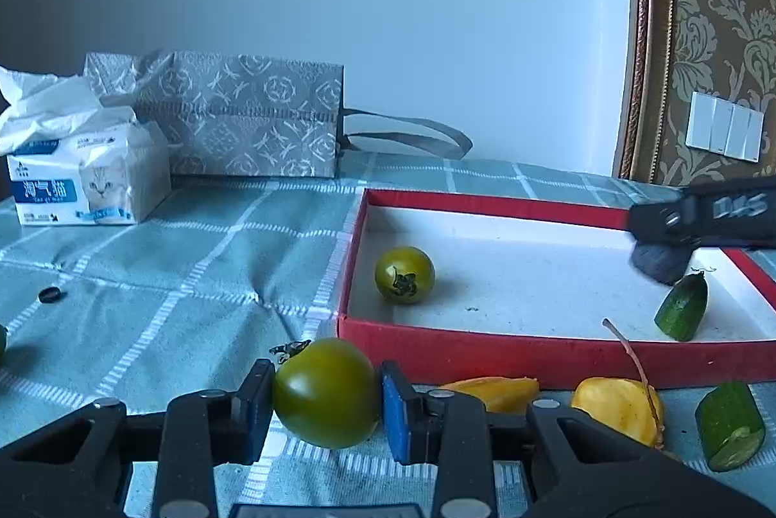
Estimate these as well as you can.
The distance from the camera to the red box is 12 inches.
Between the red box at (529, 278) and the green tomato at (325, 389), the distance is 9 inches.
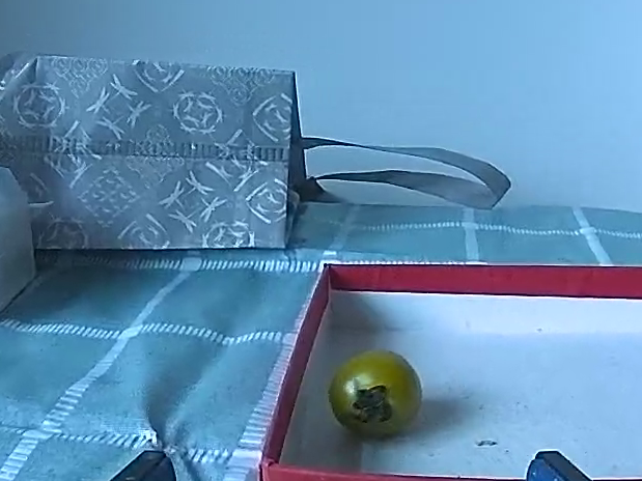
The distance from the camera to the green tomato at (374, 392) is 11 inches.
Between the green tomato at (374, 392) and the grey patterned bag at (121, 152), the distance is 12 inches.
